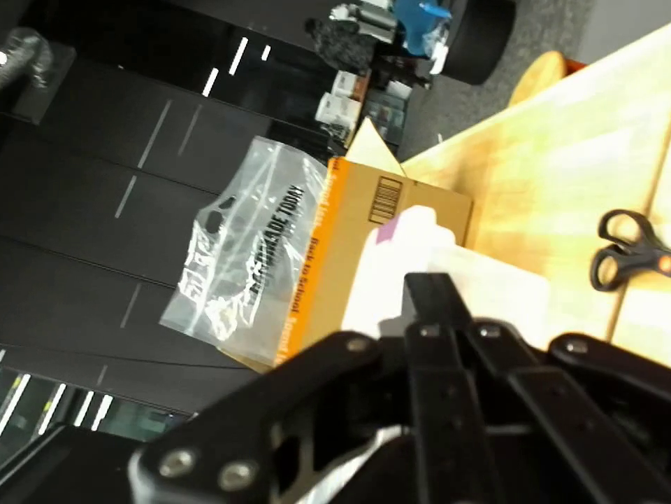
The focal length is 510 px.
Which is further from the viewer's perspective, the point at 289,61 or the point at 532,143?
the point at 289,61

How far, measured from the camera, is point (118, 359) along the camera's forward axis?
503.1cm

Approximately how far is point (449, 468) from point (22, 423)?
598.6 centimetres

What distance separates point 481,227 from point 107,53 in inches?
230.88

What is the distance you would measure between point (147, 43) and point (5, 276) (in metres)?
2.841

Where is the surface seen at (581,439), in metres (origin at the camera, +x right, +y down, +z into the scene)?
(0.040, 0.031, 0.083)

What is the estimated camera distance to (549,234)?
0.575 meters

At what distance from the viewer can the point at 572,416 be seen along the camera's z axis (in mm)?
89

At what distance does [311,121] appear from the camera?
5891 millimetres

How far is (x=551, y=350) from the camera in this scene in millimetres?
120

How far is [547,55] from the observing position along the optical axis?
148.3cm

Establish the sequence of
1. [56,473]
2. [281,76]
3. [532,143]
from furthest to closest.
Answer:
[281,76] > [56,473] > [532,143]

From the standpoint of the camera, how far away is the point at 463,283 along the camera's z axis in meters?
0.520

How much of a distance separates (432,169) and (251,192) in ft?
1.659

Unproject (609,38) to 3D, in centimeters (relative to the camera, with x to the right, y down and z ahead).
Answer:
(117.5, -91.2, 218.9)

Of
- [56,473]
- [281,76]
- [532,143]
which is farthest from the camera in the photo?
[281,76]

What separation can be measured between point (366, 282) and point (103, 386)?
16.632ft

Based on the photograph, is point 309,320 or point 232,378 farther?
point 232,378

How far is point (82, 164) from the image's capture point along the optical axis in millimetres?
5260

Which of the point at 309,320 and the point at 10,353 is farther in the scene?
the point at 10,353

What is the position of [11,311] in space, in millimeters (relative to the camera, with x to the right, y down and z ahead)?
(-3089, 564, 4912)

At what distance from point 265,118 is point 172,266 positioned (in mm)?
1921

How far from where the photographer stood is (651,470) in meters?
0.074
